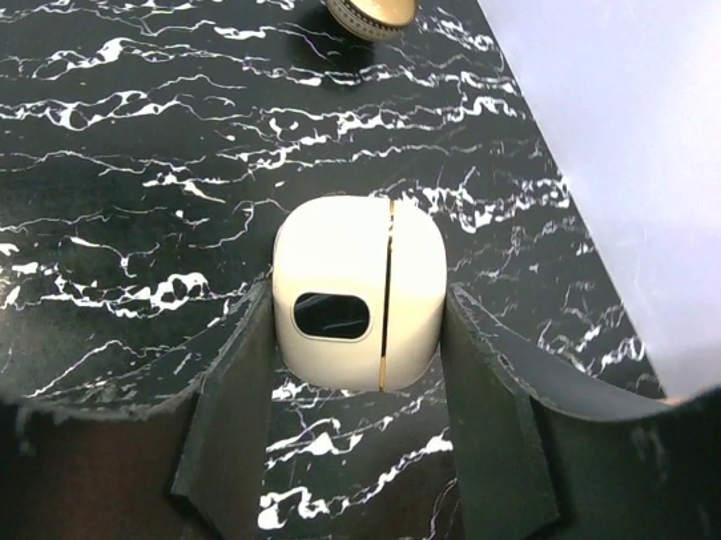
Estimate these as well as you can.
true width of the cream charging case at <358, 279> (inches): 1.6
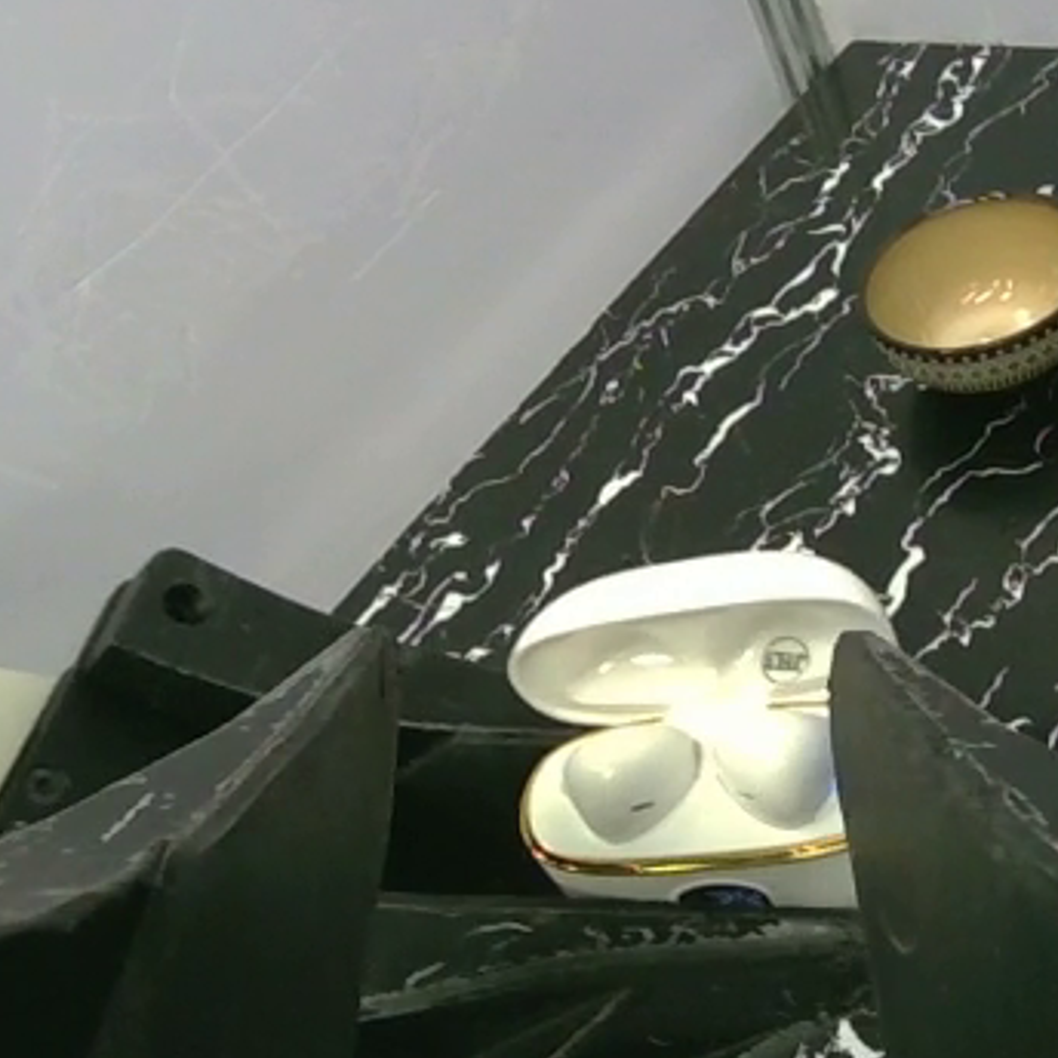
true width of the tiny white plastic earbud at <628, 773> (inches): 0.7
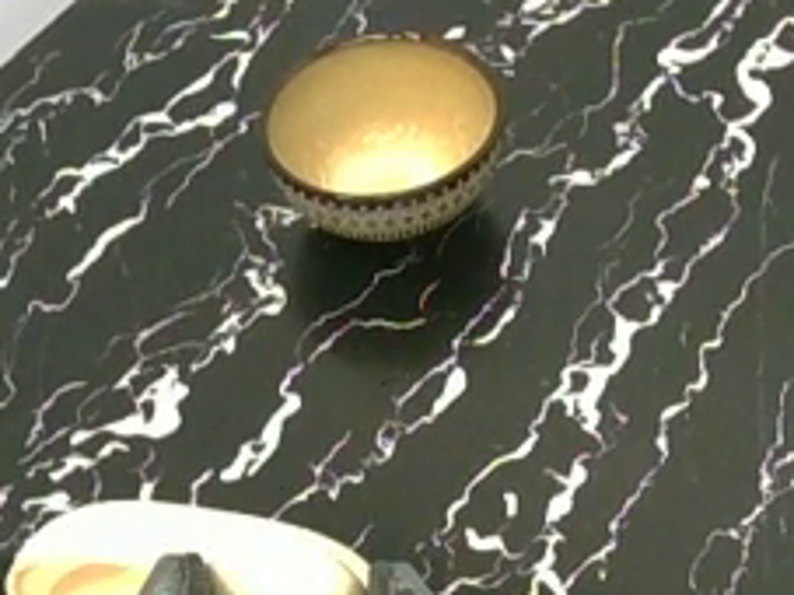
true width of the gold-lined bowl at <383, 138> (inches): 4.2
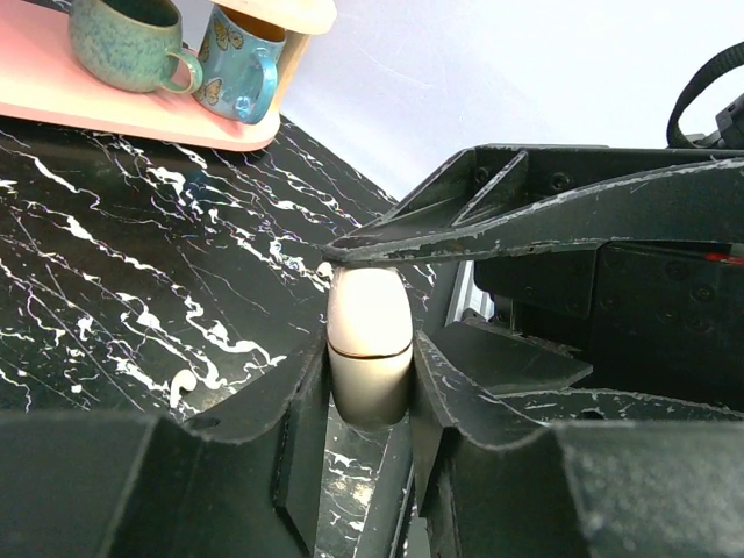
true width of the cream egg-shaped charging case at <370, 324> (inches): 0.9
